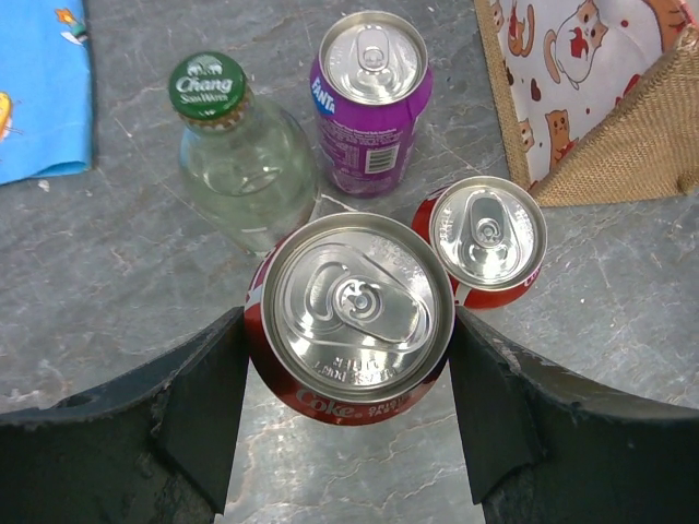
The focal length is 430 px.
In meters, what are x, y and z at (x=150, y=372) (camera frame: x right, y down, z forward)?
(-0.044, 0.024, 0.090)

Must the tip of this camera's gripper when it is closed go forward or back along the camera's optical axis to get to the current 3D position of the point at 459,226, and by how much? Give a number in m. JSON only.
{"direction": "forward", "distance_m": 0.041}

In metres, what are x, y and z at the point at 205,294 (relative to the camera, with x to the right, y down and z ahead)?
(-0.104, 0.023, 0.295)

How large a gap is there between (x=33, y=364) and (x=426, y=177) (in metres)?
0.30

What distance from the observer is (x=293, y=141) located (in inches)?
7.55

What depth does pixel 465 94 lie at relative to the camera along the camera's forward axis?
13.12 inches

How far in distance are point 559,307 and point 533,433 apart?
249 millimetres

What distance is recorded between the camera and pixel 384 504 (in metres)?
0.27

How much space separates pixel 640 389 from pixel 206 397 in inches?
11.82

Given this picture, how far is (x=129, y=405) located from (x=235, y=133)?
114 mm

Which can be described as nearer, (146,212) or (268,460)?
(268,460)

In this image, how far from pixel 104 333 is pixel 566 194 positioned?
1.087ft

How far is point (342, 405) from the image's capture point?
0.11m

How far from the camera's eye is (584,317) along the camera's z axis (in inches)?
11.65

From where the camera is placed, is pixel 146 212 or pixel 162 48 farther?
pixel 162 48

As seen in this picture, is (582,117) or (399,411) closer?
(399,411)

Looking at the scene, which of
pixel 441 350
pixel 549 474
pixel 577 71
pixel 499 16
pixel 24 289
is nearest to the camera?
pixel 549 474

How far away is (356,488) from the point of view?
26.9cm

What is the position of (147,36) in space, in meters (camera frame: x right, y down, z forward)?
(-0.167, -0.181, 0.339)

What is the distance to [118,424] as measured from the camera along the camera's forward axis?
0.06 meters

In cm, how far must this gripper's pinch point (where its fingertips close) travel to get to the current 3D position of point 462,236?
7.1

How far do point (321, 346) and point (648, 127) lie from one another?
0.726 ft

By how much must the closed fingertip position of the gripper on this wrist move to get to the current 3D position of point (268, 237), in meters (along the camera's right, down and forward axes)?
(-0.043, -0.031, 0.069)

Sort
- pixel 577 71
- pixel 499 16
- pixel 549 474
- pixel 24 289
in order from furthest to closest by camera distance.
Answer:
pixel 499 16 > pixel 24 289 > pixel 577 71 > pixel 549 474

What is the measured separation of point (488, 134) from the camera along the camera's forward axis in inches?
12.83

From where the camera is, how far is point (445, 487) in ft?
0.89

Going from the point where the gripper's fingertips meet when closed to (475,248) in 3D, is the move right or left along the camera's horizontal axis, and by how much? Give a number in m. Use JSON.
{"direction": "right", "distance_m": 0.055}
